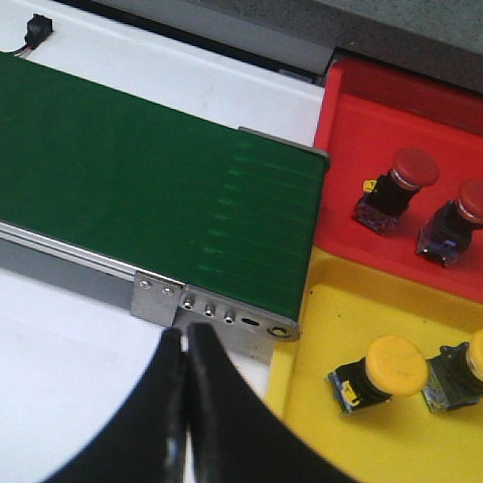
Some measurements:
Sorting the image centre and the yellow tray at (394, 442) by x ascending, which comes first, the centre or the object?
A: the centre
B: the object

A

Suppose someone pokes the yellow tray at (394, 442) so it slides left in the picture; does it go toward the centre or away from the centre of the frame?
A: away from the centre
B: toward the centre

B

